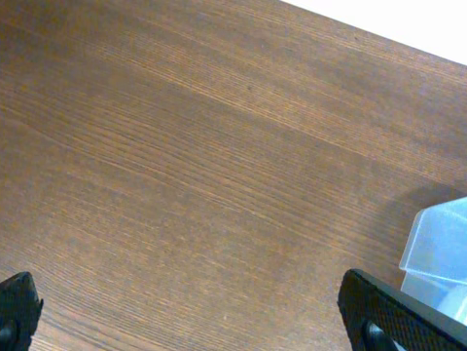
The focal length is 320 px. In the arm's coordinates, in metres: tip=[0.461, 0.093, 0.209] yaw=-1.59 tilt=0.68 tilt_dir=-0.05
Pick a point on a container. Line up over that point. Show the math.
Container: at (451, 258)
Going straight down, the gripper lands at: (185, 261)
Gap right in the image ~ 0.259 m
Gap up in the image ~ 0.004 m
Image right, in the arm's axes = (cos(yaw), sin(yaw)) = (cos(-1.59), sin(-1.59)) = (-0.019, -1.000)
Image up, in the arm's axes = (-sin(yaw), cos(yaw)) = (1.000, -0.019)
Move = gap right * image right + gap up * image up = 0.259 * (-0.019, -1.000) + 0.004 * (1.000, -0.019) = (-0.001, -0.259) m
Target = tip + move = (0.461, 0.093) + (-0.001, -0.259) = (0.460, -0.166) m
Length of the move = sqrt((-0.001)**2 + (-0.259)**2) = 0.259 m
Lined up before the move (within 0.02 m)? 0.259 >= 0.02, so no
